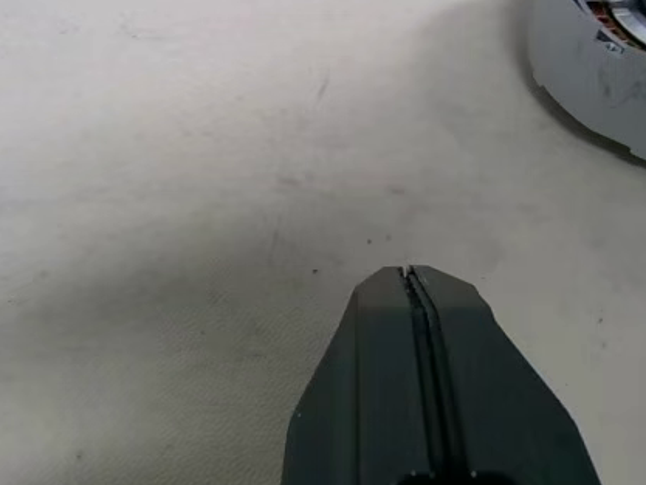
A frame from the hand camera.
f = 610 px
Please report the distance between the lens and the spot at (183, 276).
roughly 121 millimetres
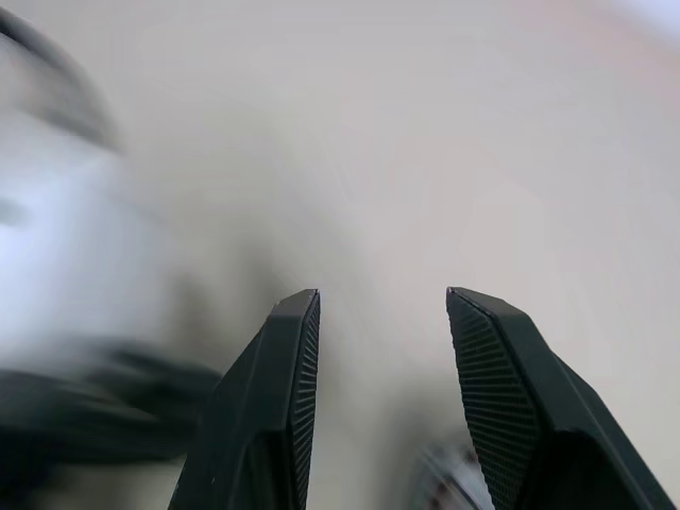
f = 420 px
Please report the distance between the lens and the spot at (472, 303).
roughly 89 millimetres
